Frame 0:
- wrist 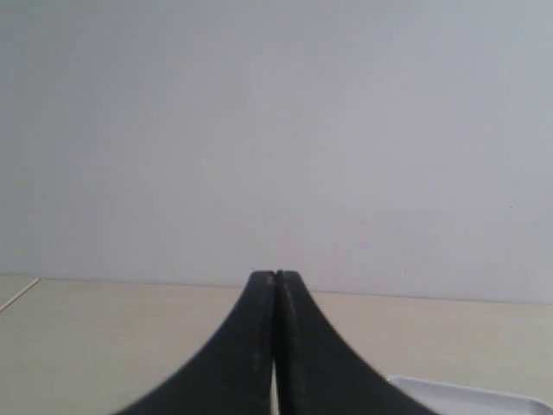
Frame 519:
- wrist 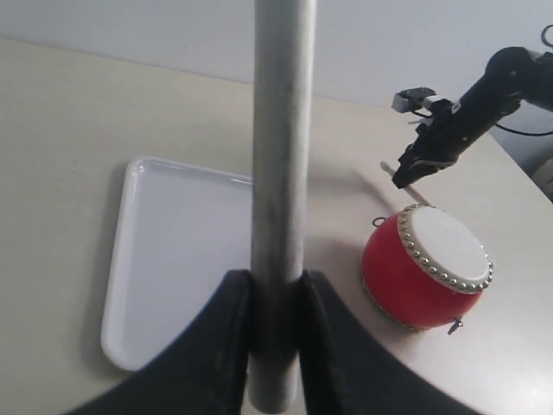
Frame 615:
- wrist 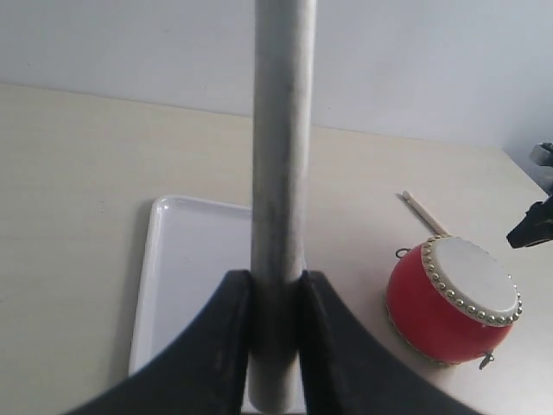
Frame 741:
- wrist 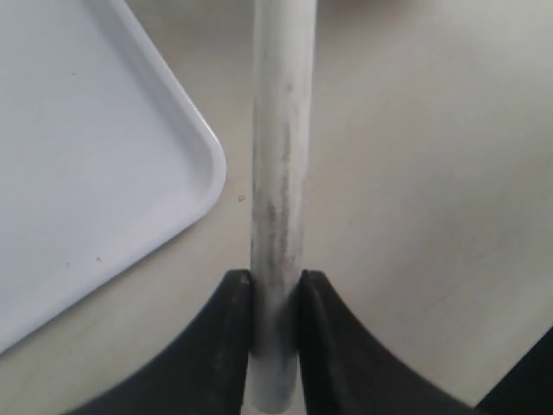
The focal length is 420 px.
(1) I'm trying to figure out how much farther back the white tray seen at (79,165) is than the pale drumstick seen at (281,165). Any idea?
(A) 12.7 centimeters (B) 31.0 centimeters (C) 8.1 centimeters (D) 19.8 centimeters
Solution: (A)
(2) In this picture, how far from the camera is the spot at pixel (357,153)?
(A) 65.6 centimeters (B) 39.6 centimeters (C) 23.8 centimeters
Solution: (C)
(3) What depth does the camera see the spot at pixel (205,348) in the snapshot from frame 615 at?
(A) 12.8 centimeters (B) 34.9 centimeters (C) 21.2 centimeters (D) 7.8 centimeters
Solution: (D)
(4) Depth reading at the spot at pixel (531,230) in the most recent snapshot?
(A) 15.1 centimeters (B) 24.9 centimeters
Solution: (B)
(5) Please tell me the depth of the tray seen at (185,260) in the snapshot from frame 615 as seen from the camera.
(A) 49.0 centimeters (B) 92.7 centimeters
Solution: (A)
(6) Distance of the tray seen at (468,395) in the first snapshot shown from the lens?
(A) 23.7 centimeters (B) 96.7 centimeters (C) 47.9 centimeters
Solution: (C)
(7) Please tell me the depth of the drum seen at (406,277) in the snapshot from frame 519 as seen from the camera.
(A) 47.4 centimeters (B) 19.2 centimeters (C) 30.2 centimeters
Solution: (A)
